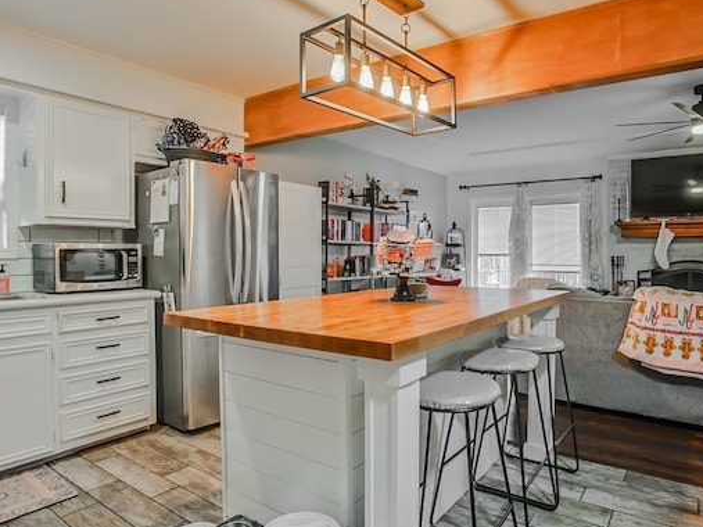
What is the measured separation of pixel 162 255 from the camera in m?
3.41

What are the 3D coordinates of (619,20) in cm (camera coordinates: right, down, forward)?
(139, -126, 239)

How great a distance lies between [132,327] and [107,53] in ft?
6.03

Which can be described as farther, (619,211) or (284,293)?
(619,211)

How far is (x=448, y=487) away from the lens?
2245 millimetres

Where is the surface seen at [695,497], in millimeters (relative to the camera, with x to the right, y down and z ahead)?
(1657, 1126, 2227)

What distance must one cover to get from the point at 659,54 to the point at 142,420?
369 cm

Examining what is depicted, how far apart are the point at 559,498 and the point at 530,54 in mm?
2361

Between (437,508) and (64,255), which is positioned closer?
(437,508)

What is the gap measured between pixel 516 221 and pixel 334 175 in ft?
11.3

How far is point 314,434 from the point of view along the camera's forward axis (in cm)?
170

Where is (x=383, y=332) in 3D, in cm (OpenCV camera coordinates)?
(9, 20, 138)

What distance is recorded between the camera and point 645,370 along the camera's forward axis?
3133 mm

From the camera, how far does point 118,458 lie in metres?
2.93

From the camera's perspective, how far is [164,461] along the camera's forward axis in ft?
9.41

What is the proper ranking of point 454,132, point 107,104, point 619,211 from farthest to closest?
point 619,211
point 454,132
point 107,104

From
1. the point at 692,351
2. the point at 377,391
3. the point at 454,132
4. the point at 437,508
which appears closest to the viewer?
the point at 377,391

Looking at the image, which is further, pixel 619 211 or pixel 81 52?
pixel 619 211

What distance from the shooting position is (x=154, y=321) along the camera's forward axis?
3427mm

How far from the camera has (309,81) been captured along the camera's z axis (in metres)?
3.72

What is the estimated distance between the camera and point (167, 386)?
3439mm

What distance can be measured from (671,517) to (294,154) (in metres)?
4.15

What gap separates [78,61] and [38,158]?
0.72 meters
